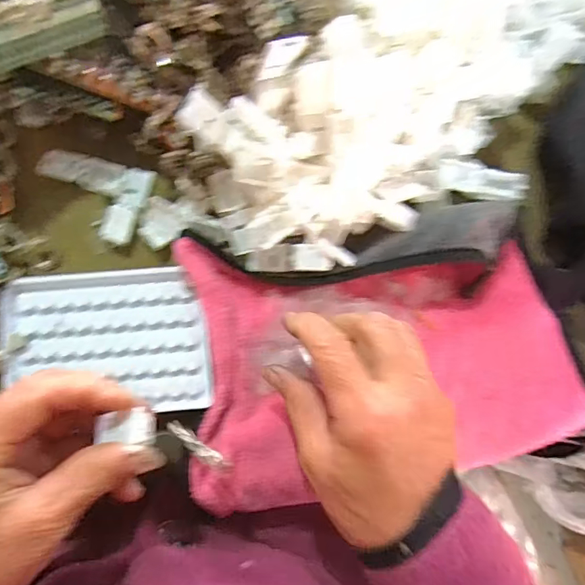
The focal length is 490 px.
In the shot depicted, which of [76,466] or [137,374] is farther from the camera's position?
[137,374]

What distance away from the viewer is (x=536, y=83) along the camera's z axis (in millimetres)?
365

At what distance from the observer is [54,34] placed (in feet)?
0.929

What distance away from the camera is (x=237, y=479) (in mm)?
311

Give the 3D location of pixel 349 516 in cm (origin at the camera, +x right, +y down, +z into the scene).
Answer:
(2.9, 11.5, 24.4)

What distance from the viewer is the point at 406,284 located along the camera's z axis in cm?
35.5

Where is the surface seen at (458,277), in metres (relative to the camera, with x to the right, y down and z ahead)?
(0.118, -0.010, 0.360)

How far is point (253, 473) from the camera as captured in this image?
0.314 metres

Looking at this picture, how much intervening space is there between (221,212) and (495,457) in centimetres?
24.8

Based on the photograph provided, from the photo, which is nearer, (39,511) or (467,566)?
(39,511)

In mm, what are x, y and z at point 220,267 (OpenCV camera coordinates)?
(-49, -16, 327)

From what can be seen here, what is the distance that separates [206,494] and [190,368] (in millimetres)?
83

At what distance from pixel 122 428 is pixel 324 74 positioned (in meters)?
0.235

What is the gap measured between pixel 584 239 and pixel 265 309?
8.44 inches

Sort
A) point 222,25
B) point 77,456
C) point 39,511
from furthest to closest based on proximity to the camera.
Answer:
point 222,25
point 77,456
point 39,511

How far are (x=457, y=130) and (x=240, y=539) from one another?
318mm

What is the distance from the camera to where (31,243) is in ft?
1.064

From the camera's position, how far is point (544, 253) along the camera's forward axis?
0.366 meters

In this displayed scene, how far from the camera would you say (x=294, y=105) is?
0.311 meters

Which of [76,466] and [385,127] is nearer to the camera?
[76,466]

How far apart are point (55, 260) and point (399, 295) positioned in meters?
0.241

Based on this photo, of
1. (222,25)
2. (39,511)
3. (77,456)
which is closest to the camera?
(39,511)

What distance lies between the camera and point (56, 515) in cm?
21.4
